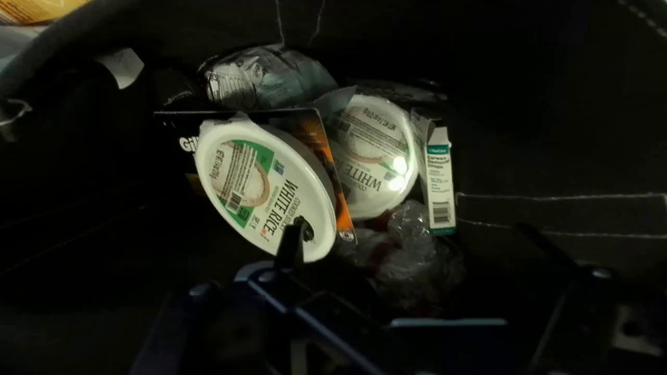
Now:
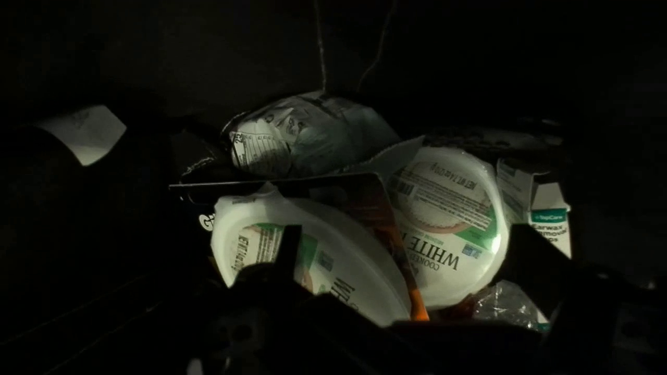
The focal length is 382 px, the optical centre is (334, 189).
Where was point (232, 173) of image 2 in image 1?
[206, 106]
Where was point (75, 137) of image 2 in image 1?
[117, 69]
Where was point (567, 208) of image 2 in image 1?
[449, 144]
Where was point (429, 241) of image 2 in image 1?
[360, 169]
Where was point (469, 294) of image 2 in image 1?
[386, 209]
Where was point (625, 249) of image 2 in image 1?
[478, 172]
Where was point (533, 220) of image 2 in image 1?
[428, 152]
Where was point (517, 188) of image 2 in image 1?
[420, 130]
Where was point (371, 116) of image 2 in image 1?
[318, 68]
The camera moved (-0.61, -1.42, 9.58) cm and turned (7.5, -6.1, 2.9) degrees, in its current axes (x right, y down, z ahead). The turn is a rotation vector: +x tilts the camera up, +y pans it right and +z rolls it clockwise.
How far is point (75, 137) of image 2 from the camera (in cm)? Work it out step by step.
Same point in image 1: (117, 69)
Lens distortion: small
Corrected for the turn = (117, 69) rotated by (-7.5, 6.1, -2.9) degrees = (169, 136)
Parallax in x = 169 - 75 = 94 px
Pixels from centre = 169 - 334 = -165 px
Depth = (focal length × move right - pixels from centre × move ahead) / parallax = (382 × (-0.61) - (-165) × 9.58) / 94 = (-233.02 - (-1580.7)) / 94 = 1347.68 / 94 = 14.3 cm
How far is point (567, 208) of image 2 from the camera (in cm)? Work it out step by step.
Same point in image 1: (449, 144)
Lens distortion: small
Corrected for the turn = (449, 144) rotated by (-7.5, 6.1, -2.9) degrees = (493, 186)
Parallax in x = 493 - 567 = -74 px
Pixels from centre = 493 - 334 = 159 px
Depth = (focal length × move right - pixels from centre × move ahead) / parallax = (382 × (-0.61) - 159 × 9.58) / (-74) = (-233.02 - 1523.22) / (-74) = -1756.24 / (-74) = 23.7 cm
